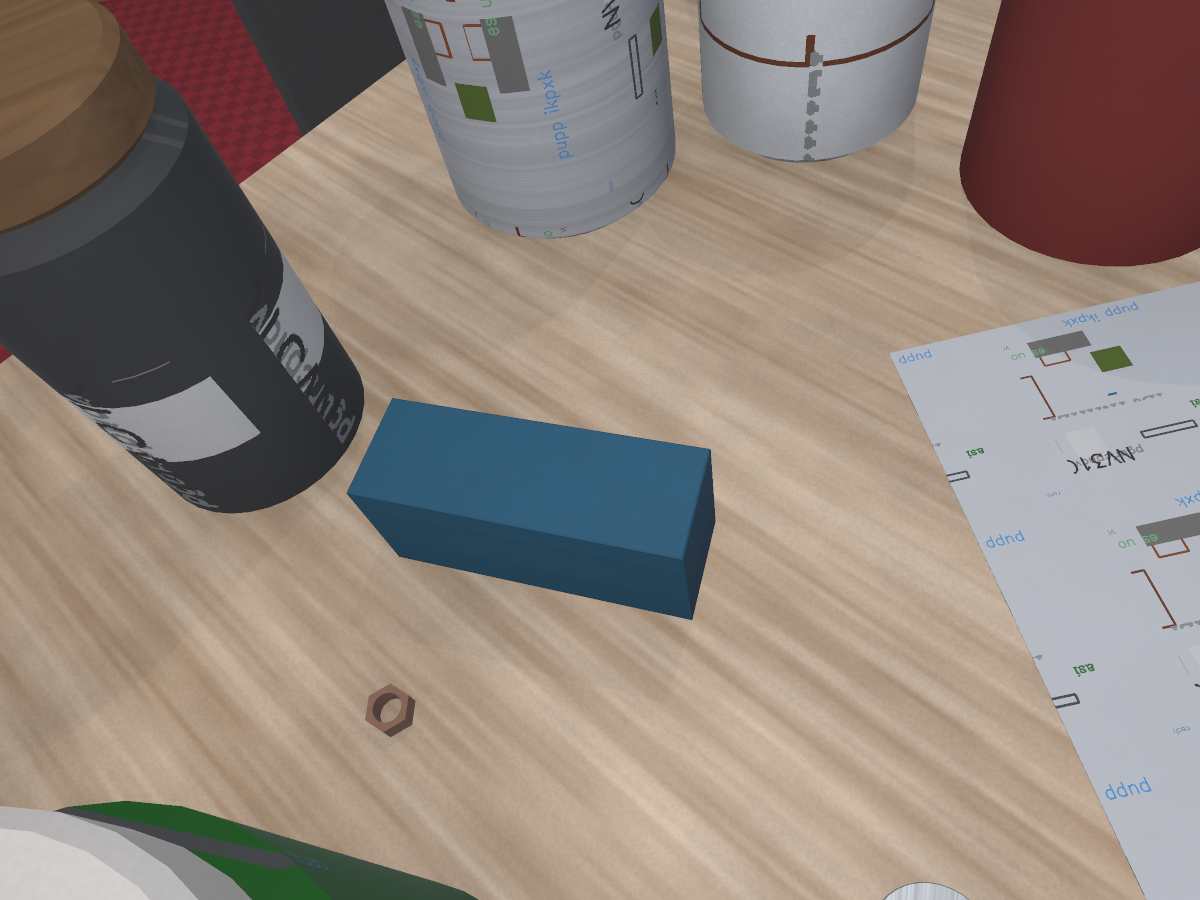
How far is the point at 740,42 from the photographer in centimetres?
24.2

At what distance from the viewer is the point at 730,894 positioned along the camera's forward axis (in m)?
0.17

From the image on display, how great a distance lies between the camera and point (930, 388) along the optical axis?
8.74 inches

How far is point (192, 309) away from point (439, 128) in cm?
10.6

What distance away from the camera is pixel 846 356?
232 millimetres

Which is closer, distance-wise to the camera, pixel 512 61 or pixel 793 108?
pixel 512 61

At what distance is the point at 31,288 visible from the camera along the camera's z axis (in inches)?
6.04

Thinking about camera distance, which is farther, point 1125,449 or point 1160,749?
point 1125,449

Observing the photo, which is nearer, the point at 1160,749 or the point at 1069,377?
the point at 1160,749

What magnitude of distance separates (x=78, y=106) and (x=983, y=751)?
0.21m

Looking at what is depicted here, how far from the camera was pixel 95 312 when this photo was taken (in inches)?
6.35

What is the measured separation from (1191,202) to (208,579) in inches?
10.76

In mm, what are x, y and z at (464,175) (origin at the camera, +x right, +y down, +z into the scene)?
(-41, -84, 257)

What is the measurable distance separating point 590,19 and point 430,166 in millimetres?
109

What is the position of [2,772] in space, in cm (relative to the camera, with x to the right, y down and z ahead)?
(-14.5, 7.8, 20.4)

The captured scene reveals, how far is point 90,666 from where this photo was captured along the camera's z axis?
216 millimetres

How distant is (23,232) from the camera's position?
0.488 ft

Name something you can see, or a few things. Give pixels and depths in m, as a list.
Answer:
- nut (379, 703): 0.196 m
